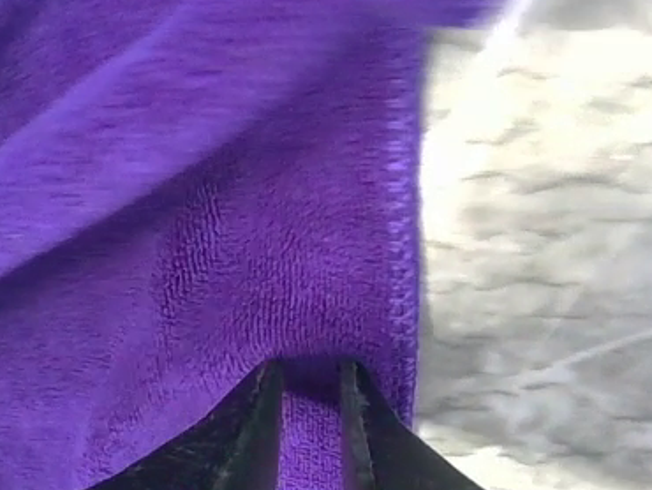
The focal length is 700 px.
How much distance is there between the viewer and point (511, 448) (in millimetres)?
143

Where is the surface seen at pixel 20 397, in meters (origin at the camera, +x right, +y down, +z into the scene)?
(-0.088, 0.044, 0.197)

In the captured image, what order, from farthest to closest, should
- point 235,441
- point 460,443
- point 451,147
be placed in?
point 460,443 → point 451,147 → point 235,441

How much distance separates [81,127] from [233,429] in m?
0.080

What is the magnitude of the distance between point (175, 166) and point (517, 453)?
0.094 meters

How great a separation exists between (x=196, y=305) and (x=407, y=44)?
0.076m

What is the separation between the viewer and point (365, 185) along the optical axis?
13.7 cm

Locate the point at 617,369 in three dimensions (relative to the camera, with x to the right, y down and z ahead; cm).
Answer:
(5.5, 2.3, 12.8)

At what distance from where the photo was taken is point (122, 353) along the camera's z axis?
17.5cm

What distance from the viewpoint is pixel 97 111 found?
0.482 ft

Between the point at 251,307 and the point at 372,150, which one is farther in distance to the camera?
the point at 251,307

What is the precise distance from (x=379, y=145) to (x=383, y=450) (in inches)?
2.42

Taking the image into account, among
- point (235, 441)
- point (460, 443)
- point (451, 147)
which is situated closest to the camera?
point (235, 441)

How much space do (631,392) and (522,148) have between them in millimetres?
52

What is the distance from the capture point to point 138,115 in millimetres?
144

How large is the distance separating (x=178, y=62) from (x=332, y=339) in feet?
0.215

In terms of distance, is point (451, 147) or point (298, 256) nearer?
point (451, 147)

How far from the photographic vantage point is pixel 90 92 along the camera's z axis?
147mm

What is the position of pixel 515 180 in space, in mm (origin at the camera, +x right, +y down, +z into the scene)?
(33, -11, 121)

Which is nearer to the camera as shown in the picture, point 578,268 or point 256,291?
point 578,268

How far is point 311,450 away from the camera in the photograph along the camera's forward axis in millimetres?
171

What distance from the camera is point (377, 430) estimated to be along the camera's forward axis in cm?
10.0

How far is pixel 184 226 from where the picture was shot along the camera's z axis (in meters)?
0.155
